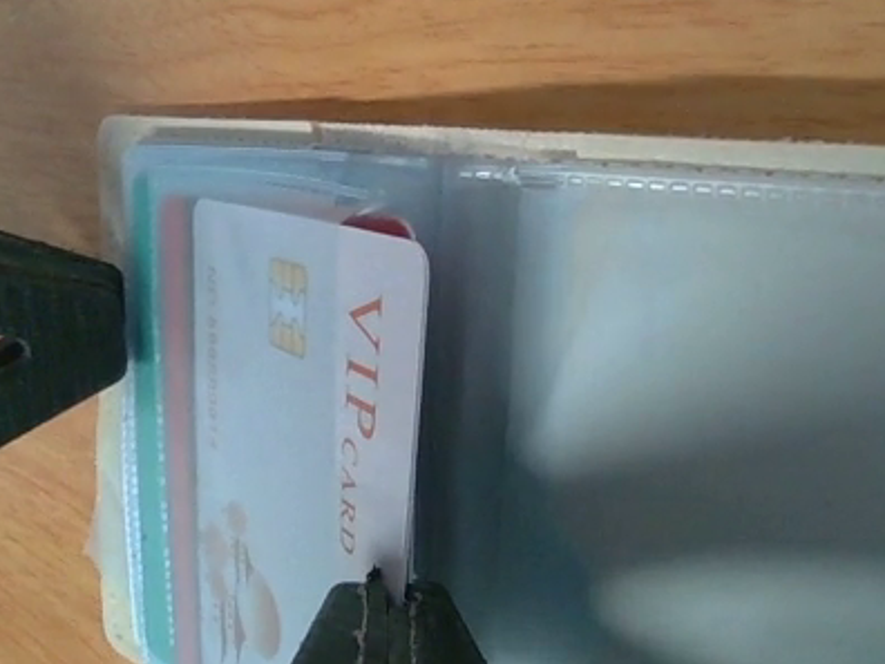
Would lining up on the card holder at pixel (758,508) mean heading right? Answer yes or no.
yes
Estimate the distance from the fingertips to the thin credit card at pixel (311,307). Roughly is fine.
About 4 centimeters.
